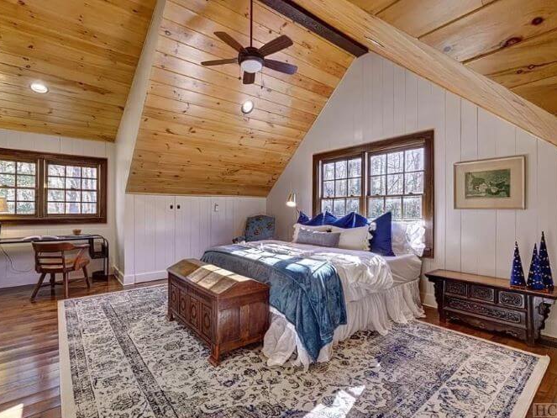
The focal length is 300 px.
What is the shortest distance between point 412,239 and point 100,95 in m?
4.75

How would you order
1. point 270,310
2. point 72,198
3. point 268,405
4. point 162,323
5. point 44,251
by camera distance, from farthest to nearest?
point 72,198 > point 44,251 > point 162,323 > point 270,310 > point 268,405

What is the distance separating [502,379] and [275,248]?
90.2 inches

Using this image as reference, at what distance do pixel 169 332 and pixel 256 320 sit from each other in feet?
3.15

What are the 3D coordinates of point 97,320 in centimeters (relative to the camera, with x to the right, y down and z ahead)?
(-192, 118, 313)

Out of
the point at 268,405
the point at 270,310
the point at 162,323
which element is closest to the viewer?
the point at 268,405

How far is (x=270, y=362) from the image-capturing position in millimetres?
2279

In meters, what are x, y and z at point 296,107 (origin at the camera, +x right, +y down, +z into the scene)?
(0.27, -1.58, 4.59)

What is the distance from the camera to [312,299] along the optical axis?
2.31m

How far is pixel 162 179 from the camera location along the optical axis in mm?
4728

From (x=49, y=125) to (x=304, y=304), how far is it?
4904 mm

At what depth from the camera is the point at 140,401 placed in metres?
1.84

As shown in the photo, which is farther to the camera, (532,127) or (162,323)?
(162,323)

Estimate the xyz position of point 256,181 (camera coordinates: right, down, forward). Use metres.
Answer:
(-0.42, -0.54, 5.72)

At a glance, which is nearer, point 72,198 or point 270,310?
point 270,310

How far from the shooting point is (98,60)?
12.2ft

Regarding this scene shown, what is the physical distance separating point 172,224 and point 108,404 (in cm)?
358

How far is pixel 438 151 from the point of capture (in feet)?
11.7

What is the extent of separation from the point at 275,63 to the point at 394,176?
2246 mm

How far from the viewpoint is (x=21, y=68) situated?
360 cm

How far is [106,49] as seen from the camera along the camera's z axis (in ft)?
11.8

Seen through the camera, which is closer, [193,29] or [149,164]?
[193,29]

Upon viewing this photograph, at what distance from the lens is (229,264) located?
3.12 meters
